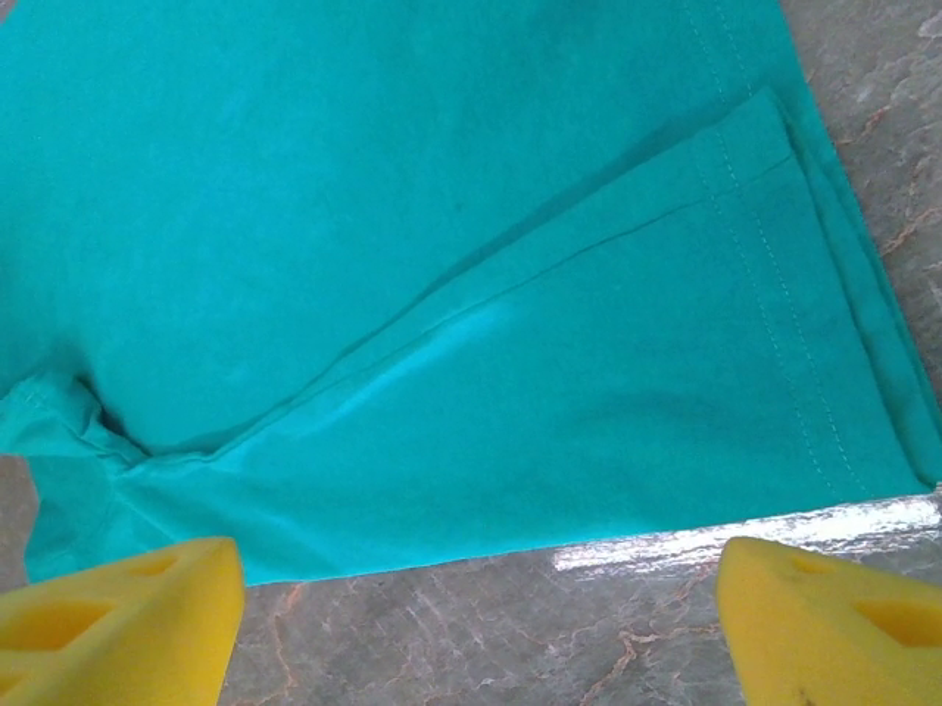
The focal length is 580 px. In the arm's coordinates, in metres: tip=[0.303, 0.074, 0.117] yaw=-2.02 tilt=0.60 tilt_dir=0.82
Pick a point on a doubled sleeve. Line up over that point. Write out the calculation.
Doubled sleeve: at (620, 381)
Spot straight below the gripper: (658, 387)
Gap right in the picture ≈ -0.012 m
Gap up in the picture ≈ 0.000 m
Picture right, in the arm's axes = (cos(yaw), sin(yaw)) = (cos(-2.02), sin(-2.02)) = (-0.434, -0.901)
Picture up, in the arm's axes = (-sin(yaw), cos(yaw)) = (0.901, -0.434)
Move = gap right * picture right + gap up * picture up = -0.012 * (-0.434, -0.901) + 0.000 * (0.901, -0.434) = (0.005, 0.011) m
Goal = tip + move = (0.303, 0.074) + (0.005, 0.011) = (0.308, 0.085) m
Length of the move = sqrt(0.005^2 + 0.011^2) = 0.012 m
Lined up before the move (within 0.02 m)? 0.012 < 0.02, so yes
